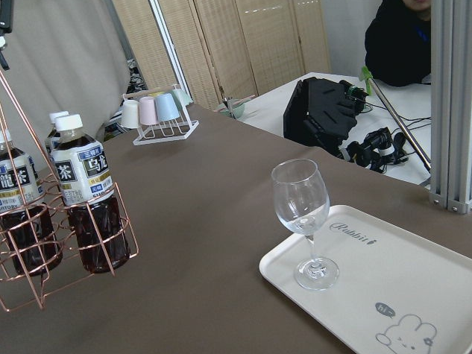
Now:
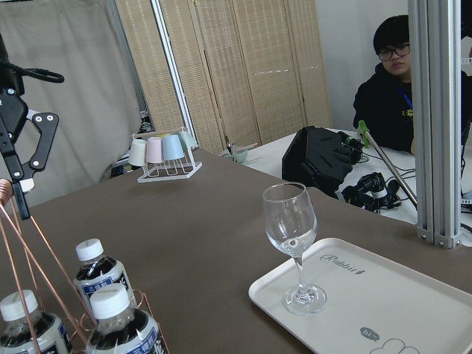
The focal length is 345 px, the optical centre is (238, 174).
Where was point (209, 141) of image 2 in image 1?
[203, 93]
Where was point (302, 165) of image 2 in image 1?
[305, 123]
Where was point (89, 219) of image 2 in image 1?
hidden
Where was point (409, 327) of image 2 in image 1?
[425, 302]
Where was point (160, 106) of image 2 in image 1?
[149, 57]
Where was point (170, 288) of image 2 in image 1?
[178, 264]
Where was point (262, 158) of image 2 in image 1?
[261, 111]
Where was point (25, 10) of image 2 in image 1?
out of view
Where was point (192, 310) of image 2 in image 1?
[203, 287]
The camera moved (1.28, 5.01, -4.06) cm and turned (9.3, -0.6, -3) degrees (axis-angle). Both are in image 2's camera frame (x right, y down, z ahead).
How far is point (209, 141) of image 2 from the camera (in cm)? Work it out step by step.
Match in image 1: (203, 93)
Lens distortion: small
Corrected for the turn = (203, 93) rotated by (-9.3, 0.6, 3) degrees = (210, 149)
Parallax in y = 149 - 141 = 8 px, too small to triangulate
Depth by eye ≈ 210.7 cm
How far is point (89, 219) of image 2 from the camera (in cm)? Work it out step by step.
Match in image 1: hidden, so can't triangulate
Depth by eye ≈ 109.8 cm
